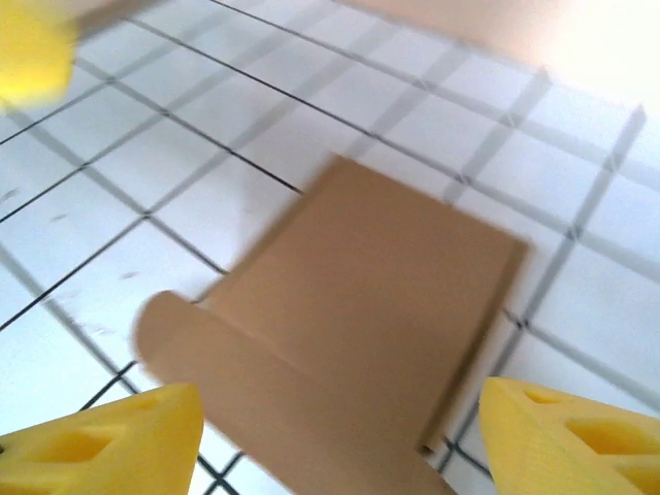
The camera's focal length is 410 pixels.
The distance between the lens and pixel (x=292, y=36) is 20 in.
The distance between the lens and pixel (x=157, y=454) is 3 in.
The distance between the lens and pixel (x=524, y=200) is 14 in.
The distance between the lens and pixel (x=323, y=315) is 9 in.
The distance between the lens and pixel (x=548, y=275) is 12 in.
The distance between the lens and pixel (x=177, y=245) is 13 in.
